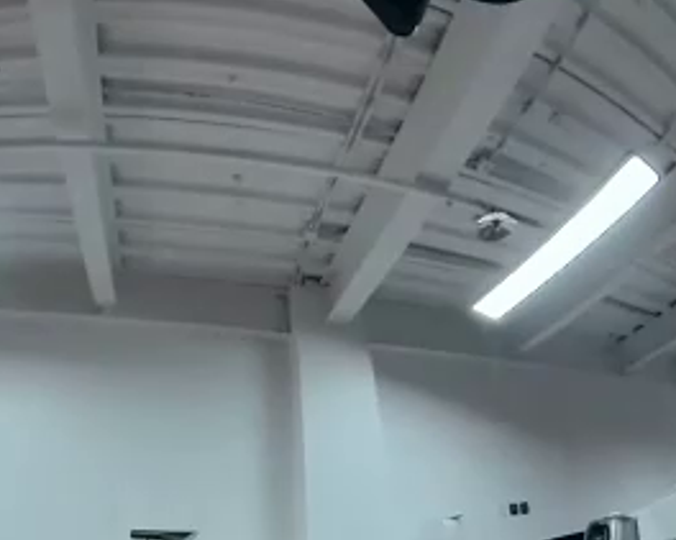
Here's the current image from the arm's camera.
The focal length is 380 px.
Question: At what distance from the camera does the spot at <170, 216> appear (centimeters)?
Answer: approx. 224.6 centimeters

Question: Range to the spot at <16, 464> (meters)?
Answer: approx. 1.503 meters

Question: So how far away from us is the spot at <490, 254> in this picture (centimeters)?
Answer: approx. 303.1 centimeters

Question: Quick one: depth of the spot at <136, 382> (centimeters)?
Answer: approx. 215.2 centimeters

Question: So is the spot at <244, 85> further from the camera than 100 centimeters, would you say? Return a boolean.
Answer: true

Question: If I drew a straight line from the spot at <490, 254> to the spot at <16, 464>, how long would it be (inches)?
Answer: approx. 138.6 inches

